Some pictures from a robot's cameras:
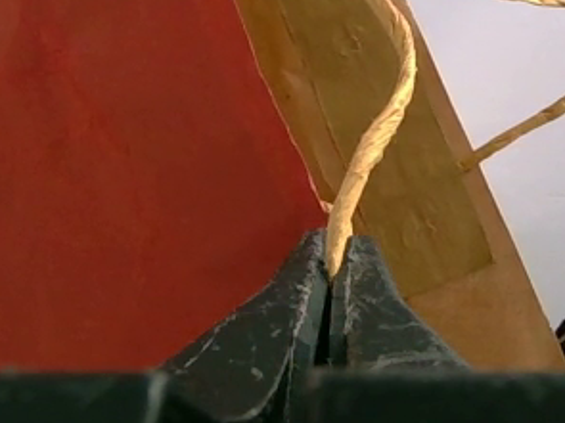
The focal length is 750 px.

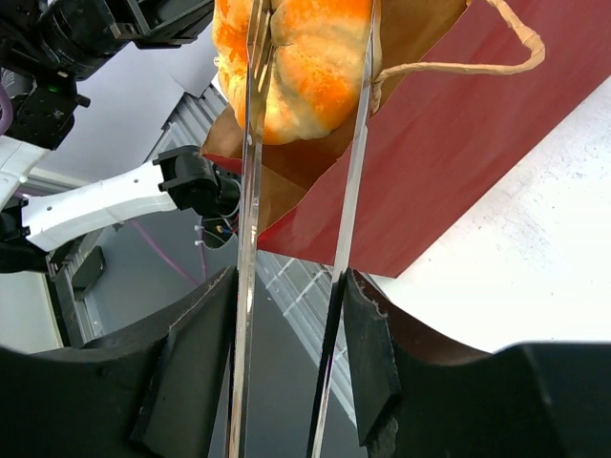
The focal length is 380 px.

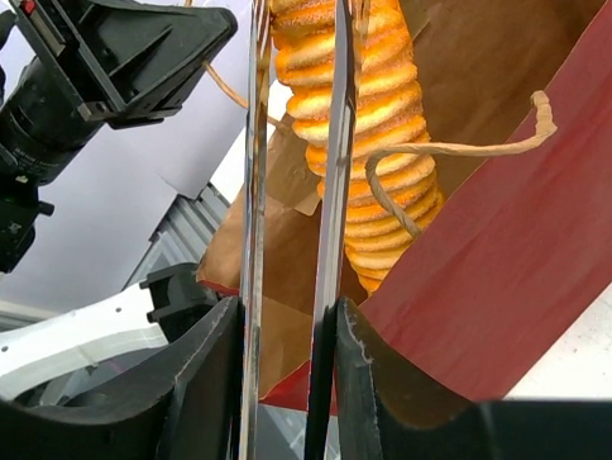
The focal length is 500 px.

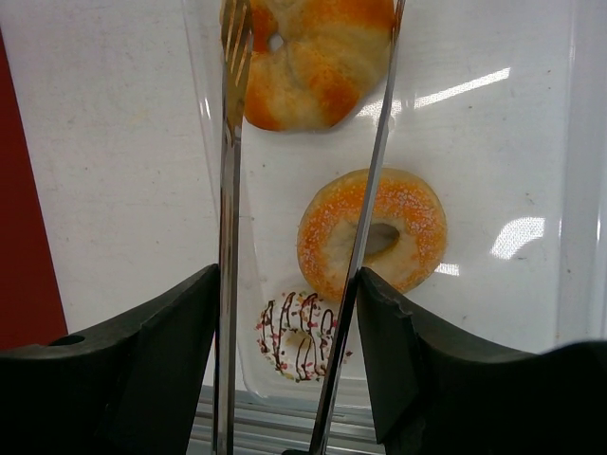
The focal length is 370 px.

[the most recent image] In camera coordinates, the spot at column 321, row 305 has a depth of 253 millimeters.
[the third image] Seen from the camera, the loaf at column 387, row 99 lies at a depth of 192 millimeters.
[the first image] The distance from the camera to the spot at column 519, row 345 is 269 millimeters.
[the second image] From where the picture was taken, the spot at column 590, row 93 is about 369 millimeters away.
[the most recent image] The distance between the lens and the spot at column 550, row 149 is 216 millimeters.
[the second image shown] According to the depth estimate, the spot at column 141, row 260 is 802 millimeters from the camera.
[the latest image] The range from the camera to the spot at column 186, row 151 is 282 millimeters.
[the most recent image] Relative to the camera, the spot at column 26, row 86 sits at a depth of 307 millimeters.
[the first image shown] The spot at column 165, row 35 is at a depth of 175 millimeters.
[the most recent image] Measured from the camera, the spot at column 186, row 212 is 296 millimeters away.
